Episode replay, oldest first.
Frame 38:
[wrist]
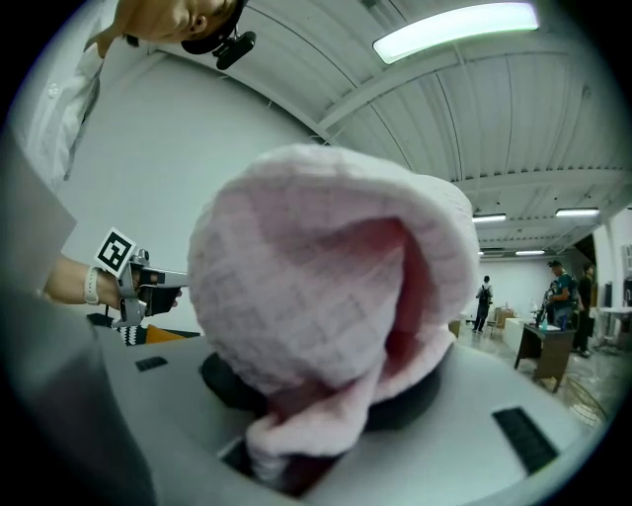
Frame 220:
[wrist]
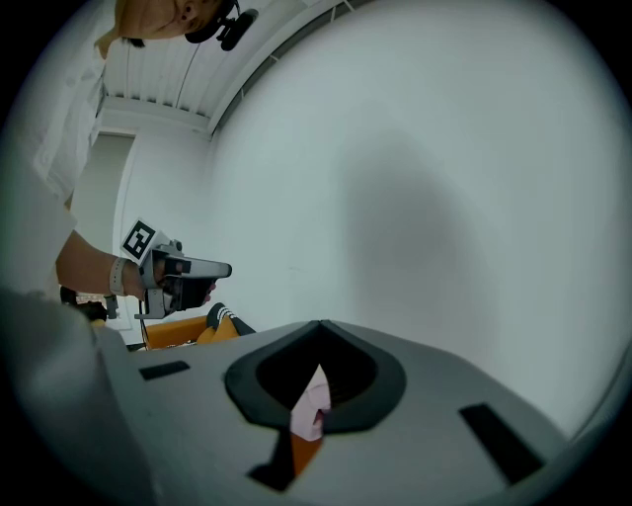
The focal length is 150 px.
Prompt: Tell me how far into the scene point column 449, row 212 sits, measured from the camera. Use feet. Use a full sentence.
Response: The image puts point column 449, row 212 at a depth of 0.8 ft.

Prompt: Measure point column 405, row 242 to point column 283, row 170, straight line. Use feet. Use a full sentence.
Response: Between point column 405, row 242 and point column 283, row 170, the distance is 1.7 ft.

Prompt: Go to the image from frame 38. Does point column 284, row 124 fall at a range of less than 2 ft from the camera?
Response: nope

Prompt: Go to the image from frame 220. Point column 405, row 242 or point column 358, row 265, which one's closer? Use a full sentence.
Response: Of point column 358, row 265 and point column 405, row 242, the camera is closer to point column 405, row 242.

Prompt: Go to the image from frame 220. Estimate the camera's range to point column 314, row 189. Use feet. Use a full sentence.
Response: The estimated depth of point column 314, row 189 from the camera is 1.5 ft.

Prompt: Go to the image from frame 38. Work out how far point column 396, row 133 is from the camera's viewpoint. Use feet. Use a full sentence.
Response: Point column 396, row 133 lies at roughly 4.4 ft from the camera.

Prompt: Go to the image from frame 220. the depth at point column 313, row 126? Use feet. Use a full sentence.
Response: Measured from the camera, point column 313, row 126 is 1.5 ft away.

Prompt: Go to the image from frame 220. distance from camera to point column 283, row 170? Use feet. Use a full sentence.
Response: The camera sees point column 283, row 170 at a depth of 1.9 ft.

